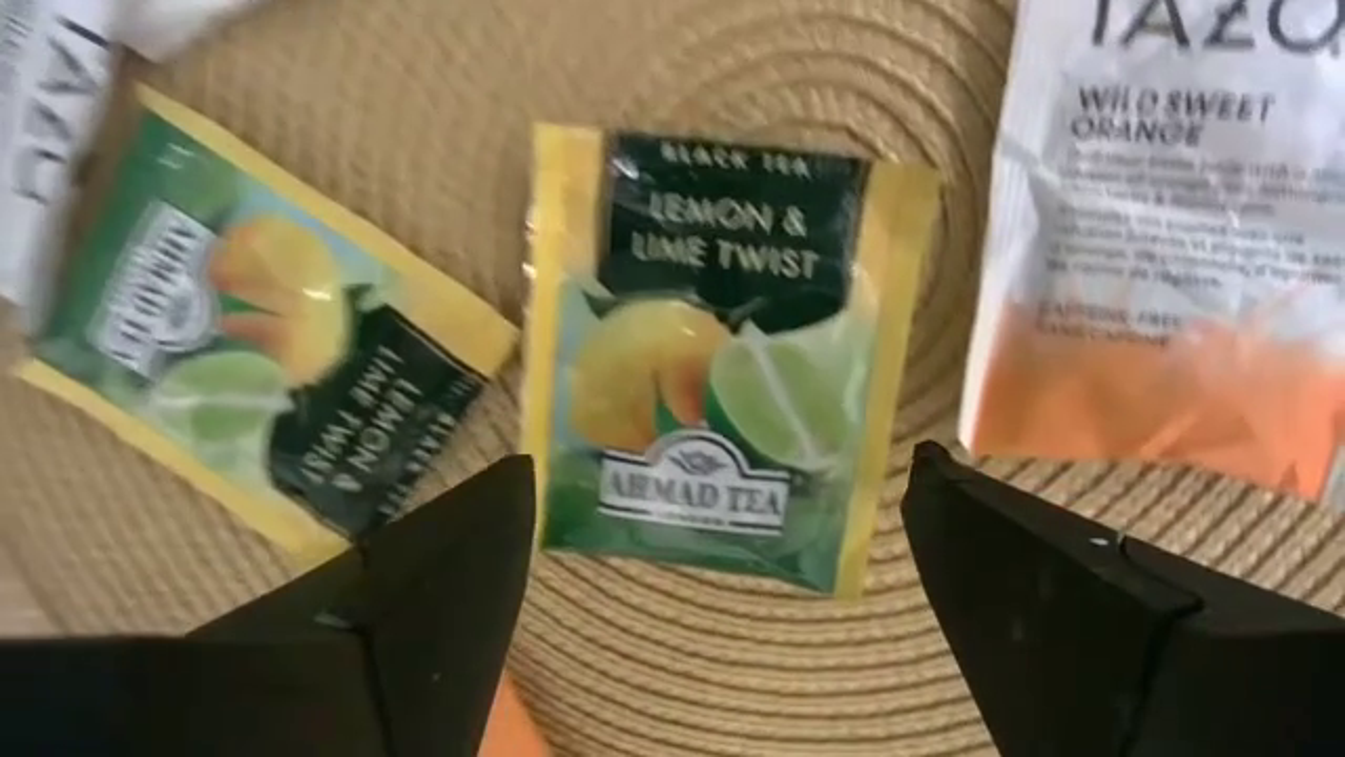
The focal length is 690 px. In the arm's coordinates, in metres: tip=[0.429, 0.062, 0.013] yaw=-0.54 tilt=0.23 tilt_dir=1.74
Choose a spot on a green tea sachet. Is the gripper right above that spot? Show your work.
Green tea sachet: pixel (726, 253)
Where the gripper would land: (742, 459)
Error right in the image ≈ -0.004 m
Error up in the image ≈ 0.037 m
Image right, in the arm's axes = (cos(yaw), sin(yaw)) = (cos(-0.54), sin(-0.54)) = (0.858, -0.514)
Image up, in the arm's axes = (-sin(yaw), cos(yaw)) = (0.514, 0.858)
Move = error right × image right + error up × image up = -0.004 × (0.858, -0.514) + 0.037 × (0.514, 0.858) = (0.016, 0.034) m
Target = tip + move = (0.429, 0.062) + (0.016, 0.034) = (0.445, 0.096) m
Length of the move = √(0.016² + 0.034²) = 0.038 m
Lined up (within 0.02 m)? 0.038 ≥ 0.02, so no
